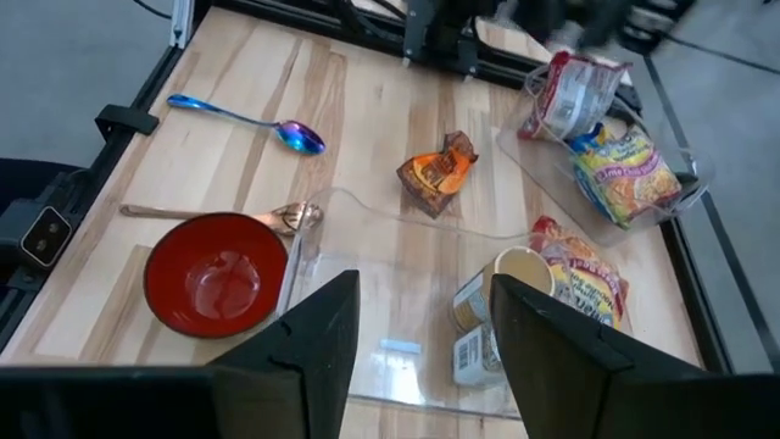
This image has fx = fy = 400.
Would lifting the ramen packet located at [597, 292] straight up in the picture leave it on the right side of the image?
yes
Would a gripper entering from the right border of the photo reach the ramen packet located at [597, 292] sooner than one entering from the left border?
yes
